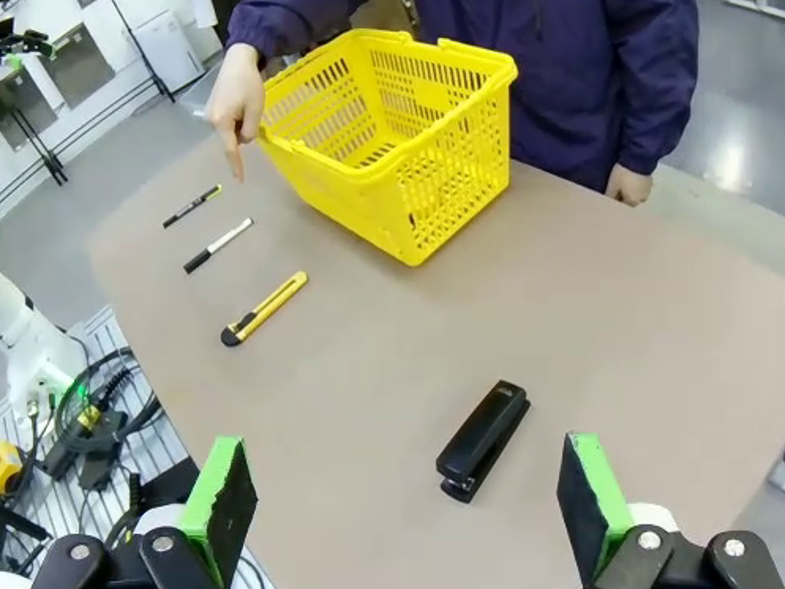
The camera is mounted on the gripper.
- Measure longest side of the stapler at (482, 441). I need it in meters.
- around 0.119 meters
